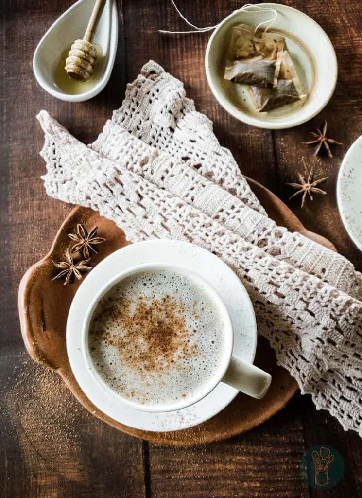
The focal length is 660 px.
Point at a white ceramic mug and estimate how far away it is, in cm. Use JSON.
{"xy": [221, 373], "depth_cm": 45.1}
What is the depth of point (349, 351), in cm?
50.6
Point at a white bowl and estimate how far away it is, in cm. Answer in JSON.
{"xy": [301, 54], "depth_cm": 55.6}
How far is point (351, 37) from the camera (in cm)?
56.5
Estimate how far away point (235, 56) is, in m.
0.549
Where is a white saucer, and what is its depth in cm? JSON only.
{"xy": [194, 265], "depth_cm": 49.3}
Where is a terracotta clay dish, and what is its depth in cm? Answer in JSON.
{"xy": [59, 301], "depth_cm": 52.9}
